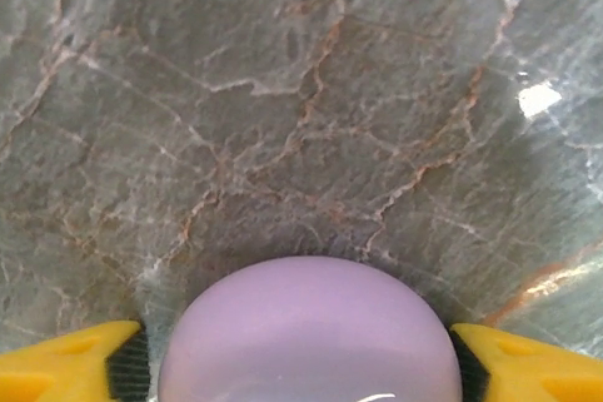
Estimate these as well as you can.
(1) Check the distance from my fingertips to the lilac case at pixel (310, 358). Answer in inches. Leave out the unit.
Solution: 0.7
